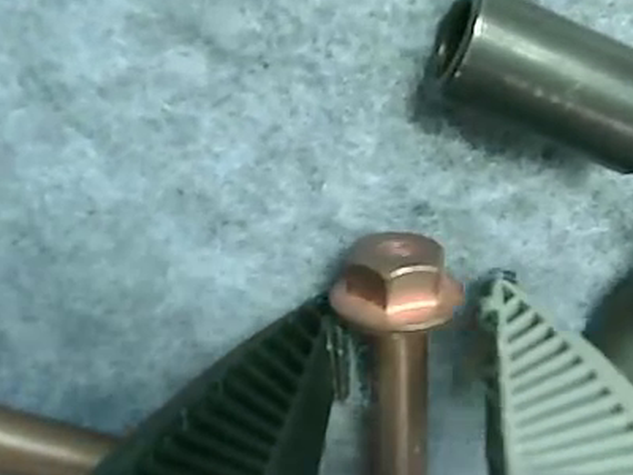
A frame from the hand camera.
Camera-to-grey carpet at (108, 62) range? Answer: about 4.1 inches
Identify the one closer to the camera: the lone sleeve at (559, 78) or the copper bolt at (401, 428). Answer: the lone sleeve
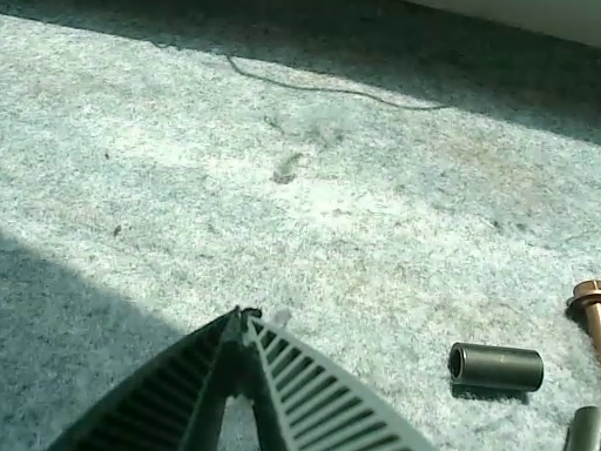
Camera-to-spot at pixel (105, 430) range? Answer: about 3.4 inches
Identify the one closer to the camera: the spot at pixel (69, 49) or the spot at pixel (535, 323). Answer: the spot at pixel (535, 323)
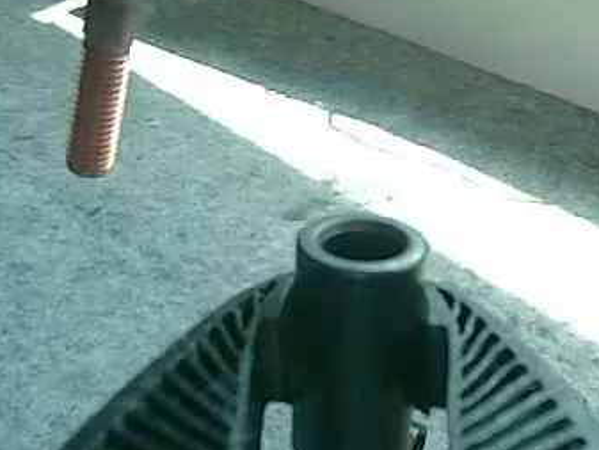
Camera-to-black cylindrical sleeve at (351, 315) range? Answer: about 4.4 inches
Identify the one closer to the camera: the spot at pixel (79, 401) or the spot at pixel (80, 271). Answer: the spot at pixel (79, 401)
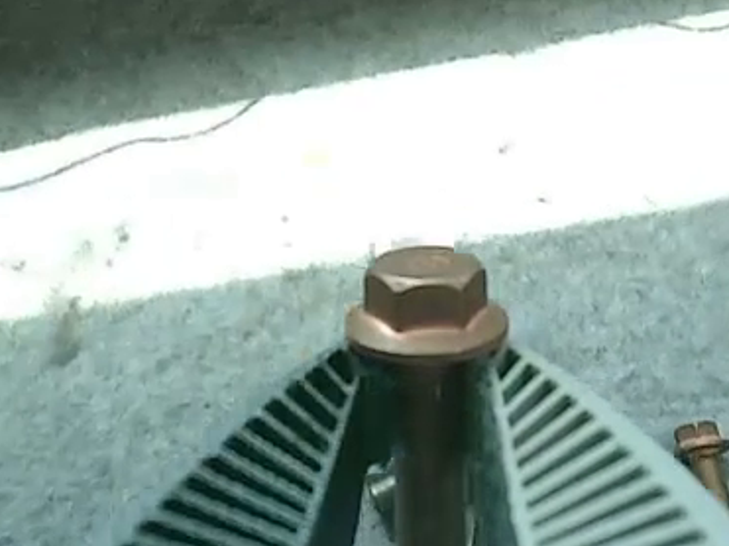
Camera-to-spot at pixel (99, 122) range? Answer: about 15.9 inches
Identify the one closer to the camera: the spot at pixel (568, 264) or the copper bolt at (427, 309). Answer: the copper bolt at (427, 309)
